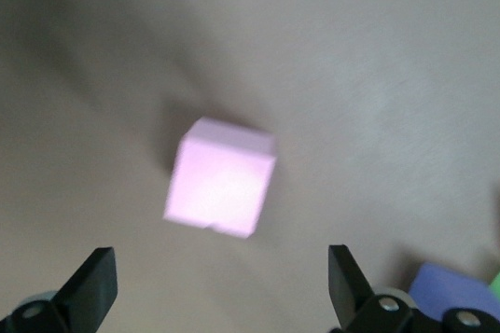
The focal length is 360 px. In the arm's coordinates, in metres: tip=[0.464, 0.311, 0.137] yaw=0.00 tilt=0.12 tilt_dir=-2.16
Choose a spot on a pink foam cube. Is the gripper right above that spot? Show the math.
Pink foam cube: pixel (220, 188)
Where the gripper would land: (237, 181)
Offset right in the picture ~ -0.012 m
Offset up in the picture ~ -0.006 m
Picture right, in the arm's axes = (cos(yaw), sin(yaw)) = (cos(0.00), sin(0.00)) = (1.000, 0.000)
Picture up, in the arm's axes = (-sin(yaw), cos(yaw)) = (0.000, 1.000)
Move = offset right * picture right + offset up * picture up = -0.012 * (1.000, 0.000) + (-0.006) * (0.000, 1.000) = (-0.012, -0.006) m
Target = tip + move = (0.464, 0.311) + (-0.012, -0.006) = (0.452, 0.305) m
Length of the move = sqrt((-0.012)**2 + (-0.006)**2) = 0.013 m
Lined up (within 0.02 m)? 0.013 < 0.02, so yes
